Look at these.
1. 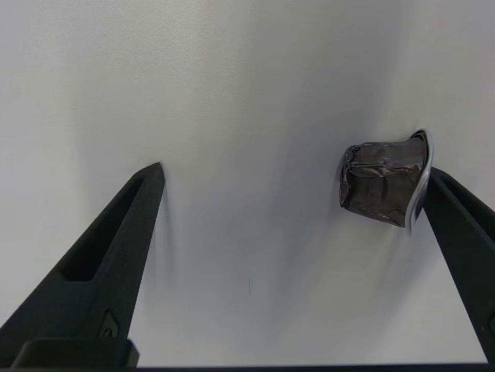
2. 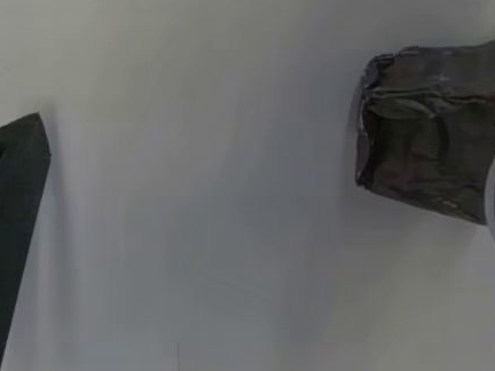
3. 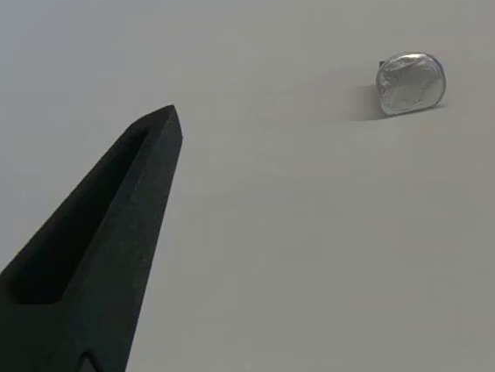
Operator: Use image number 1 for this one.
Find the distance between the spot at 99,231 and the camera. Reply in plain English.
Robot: From the lens, the spot at 99,231 is about 9.0 centimetres away.
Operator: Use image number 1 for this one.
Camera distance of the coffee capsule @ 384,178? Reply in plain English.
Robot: The scene depth at the coffee capsule @ 384,178 is 10.5 centimetres.
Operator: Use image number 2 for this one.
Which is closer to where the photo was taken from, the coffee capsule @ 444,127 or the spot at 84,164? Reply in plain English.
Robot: The coffee capsule @ 444,127 and the spot at 84,164 differ in depth, and the closer of them is the coffee capsule @ 444,127.
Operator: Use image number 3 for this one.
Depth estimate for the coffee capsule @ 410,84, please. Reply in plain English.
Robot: The estimated depth of the coffee capsule @ 410,84 from the camera is 26.9 centimetres.
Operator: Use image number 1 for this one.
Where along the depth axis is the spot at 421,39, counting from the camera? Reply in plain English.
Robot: The estimated depth of the spot at 421,39 from the camera is 10.0 centimetres.
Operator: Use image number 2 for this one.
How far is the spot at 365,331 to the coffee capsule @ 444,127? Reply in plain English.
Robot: Taking depth into account, the spot at 365,331 and the coffee capsule @ 444,127 are 6.2 centimetres apart.
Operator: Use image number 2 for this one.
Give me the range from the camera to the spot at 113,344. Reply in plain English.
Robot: Along the camera's viewing axis, the spot at 113,344 is 16.2 centimetres out.
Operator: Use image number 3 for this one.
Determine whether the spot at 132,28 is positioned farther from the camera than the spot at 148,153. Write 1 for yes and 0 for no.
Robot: 1
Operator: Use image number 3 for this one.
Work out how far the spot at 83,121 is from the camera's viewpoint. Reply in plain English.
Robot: Relative to the camera, the spot at 83,121 sits at a depth of 31.9 centimetres.
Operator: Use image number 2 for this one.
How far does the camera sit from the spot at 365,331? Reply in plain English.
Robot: The camera is separated from the spot at 365,331 by 16.0 centimetres.
